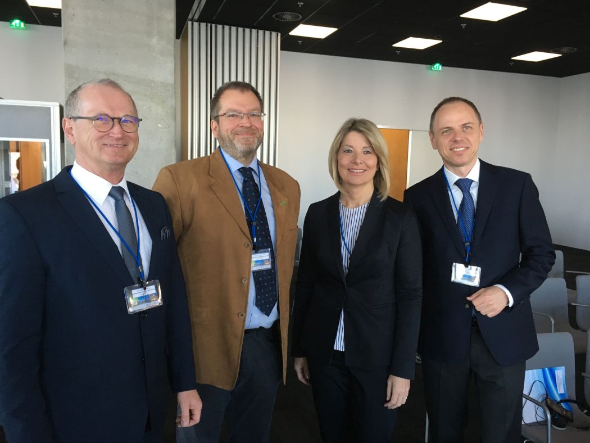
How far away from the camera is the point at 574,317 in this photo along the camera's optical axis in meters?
5.83

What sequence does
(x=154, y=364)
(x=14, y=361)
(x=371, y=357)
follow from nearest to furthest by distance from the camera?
(x=14, y=361), (x=154, y=364), (x=371, y=357)

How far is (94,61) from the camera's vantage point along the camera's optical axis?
4.12 m

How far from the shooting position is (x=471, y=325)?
203 centimetres

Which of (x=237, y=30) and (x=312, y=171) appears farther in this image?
(x=312, y=171)

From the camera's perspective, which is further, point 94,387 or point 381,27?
point 381,27

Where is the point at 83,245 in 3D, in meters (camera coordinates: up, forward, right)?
(-0.07, 1.35, -0.62)

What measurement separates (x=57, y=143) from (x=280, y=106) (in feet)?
19.3

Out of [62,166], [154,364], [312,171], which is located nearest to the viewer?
[154,364]

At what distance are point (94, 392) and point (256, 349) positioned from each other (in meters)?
0.79

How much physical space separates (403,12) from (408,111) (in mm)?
3831

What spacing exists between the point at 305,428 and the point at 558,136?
1126 centimetres

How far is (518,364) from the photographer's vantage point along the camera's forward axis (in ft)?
6.66

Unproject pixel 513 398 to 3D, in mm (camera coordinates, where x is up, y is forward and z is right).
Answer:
(-781, 2021, 965)

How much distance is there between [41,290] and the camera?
127 cm

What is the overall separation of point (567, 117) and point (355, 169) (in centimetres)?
1168

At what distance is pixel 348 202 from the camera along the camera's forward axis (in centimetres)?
216

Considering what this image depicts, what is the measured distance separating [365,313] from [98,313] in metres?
1.09

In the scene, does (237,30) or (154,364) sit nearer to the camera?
(154,364)

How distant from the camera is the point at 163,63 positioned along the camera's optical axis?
431 centimetres

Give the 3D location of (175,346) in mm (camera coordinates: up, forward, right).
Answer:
(-462, 1689, -443)

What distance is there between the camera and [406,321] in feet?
6.42

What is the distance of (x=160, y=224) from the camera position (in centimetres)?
164
